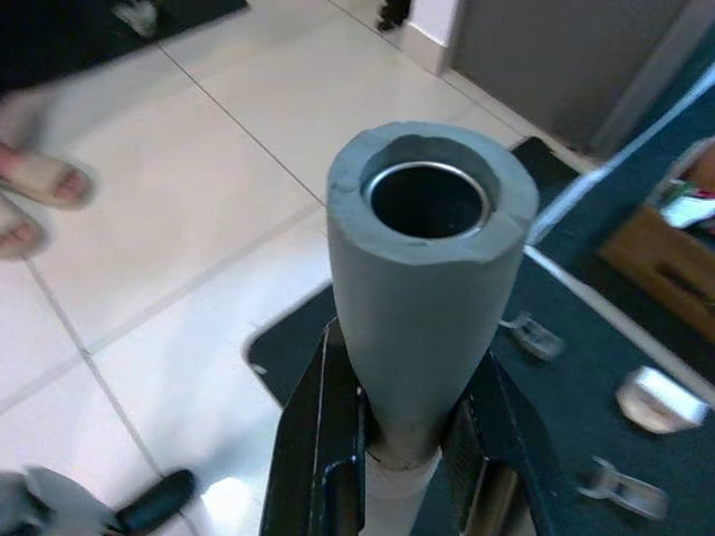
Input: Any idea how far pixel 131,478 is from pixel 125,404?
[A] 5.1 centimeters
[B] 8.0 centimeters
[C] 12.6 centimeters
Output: [C]
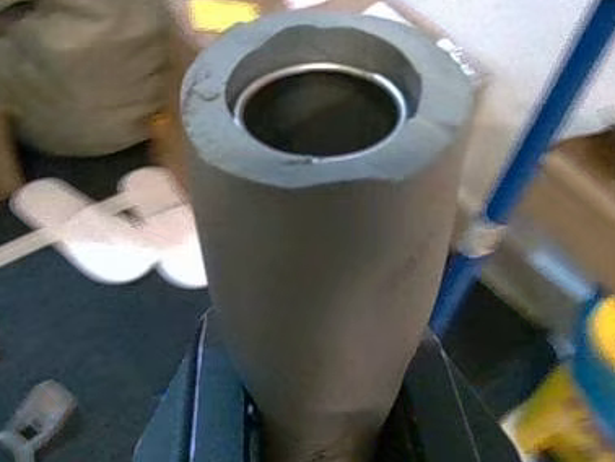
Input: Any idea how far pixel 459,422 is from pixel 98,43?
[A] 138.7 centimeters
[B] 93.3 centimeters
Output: [B]
